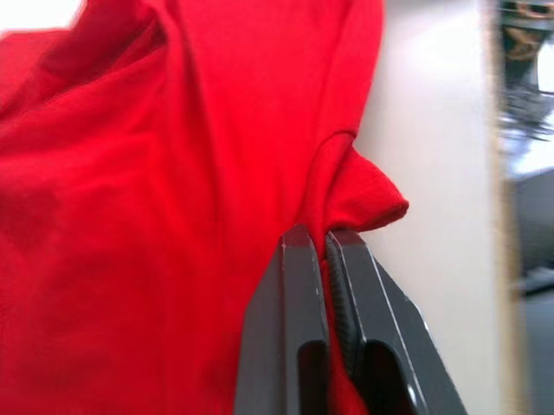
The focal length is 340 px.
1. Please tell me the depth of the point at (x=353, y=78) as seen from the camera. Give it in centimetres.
13.3 centimetres
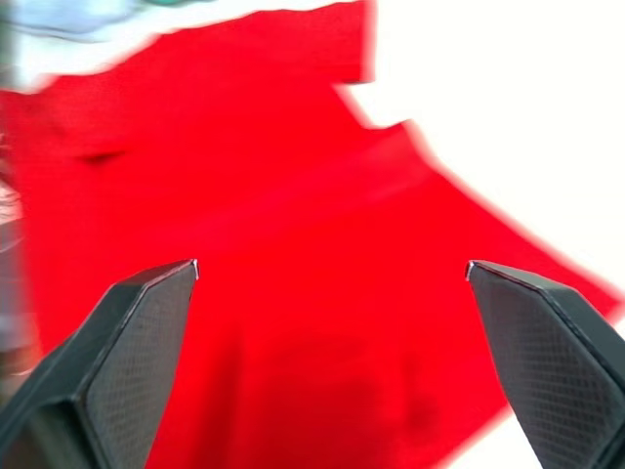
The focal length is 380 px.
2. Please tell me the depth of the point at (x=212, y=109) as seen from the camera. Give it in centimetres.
28.9 centimetres
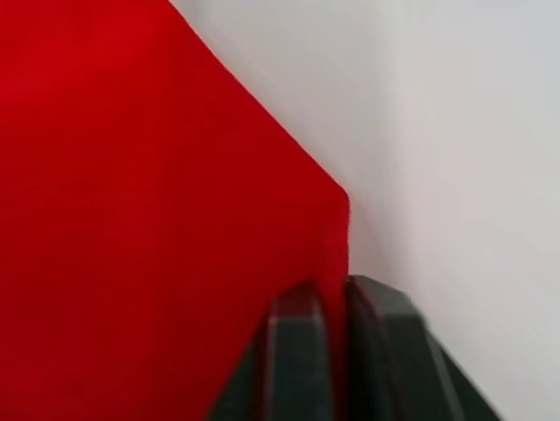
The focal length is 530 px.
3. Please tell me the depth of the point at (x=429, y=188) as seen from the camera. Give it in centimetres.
11.1 centimetres
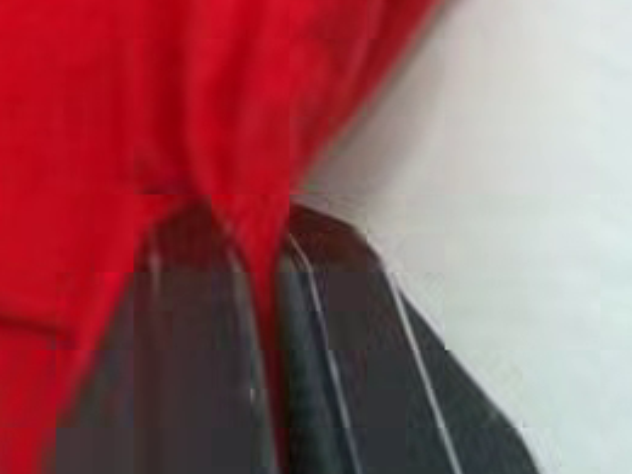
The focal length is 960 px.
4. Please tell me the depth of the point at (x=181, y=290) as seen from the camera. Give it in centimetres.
7.0 centimetres
